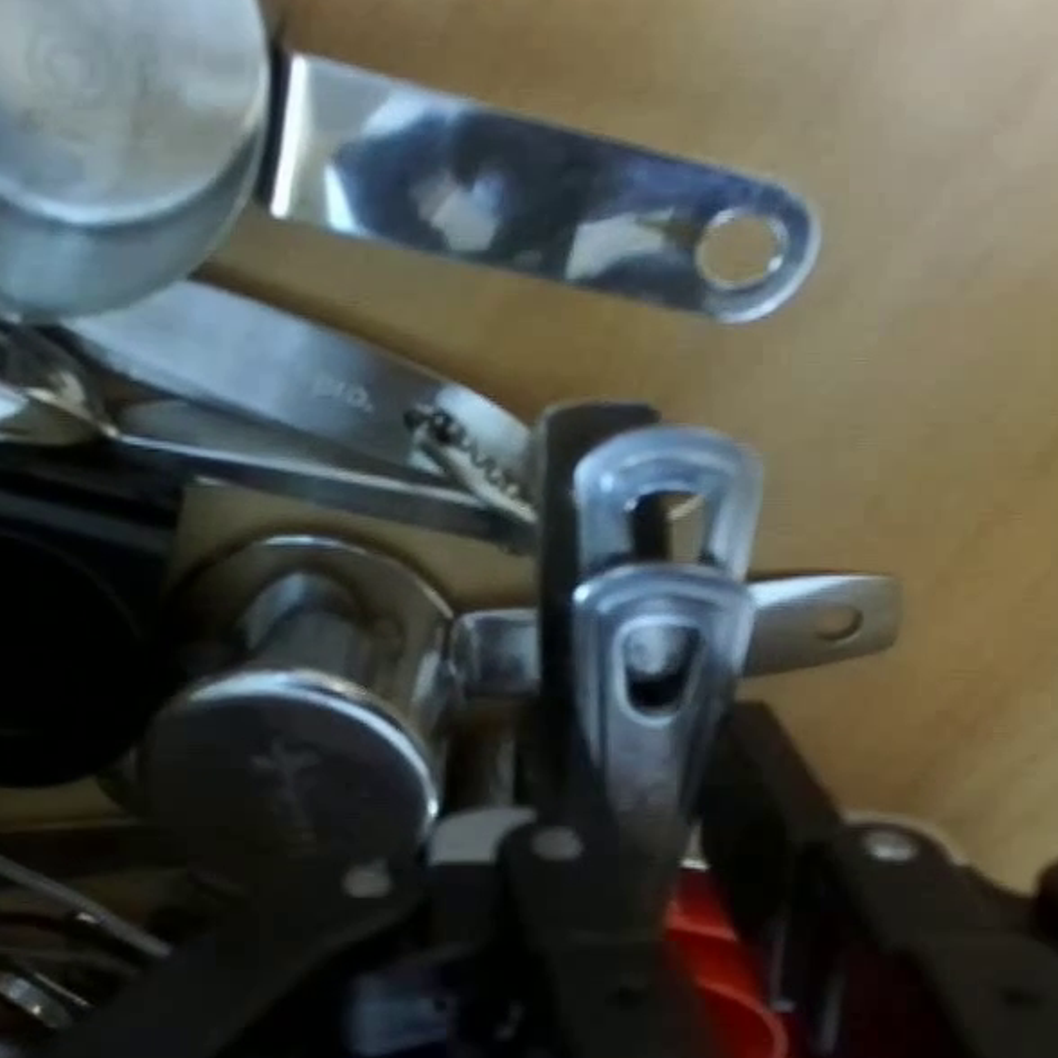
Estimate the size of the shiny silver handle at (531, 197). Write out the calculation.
Real span ~ 6.1 cm
Edges: (277, 131), (809, 269)
Span in the image = sqrt((809 - 277)**2 + (269 - 131)**2) = 550 px
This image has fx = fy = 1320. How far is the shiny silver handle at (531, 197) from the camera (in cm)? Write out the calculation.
Distance = focal length * real span / span in the image = 1320 * 6.1 / 550 = 14.6 cm
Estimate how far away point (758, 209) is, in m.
0.144
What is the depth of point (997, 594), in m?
0.206
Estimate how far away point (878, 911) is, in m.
0.115
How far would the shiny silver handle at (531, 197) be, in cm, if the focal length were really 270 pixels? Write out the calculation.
Distance = focal length * real span / span in the image = 270 * 6.1 / 550 = 3.0 cm
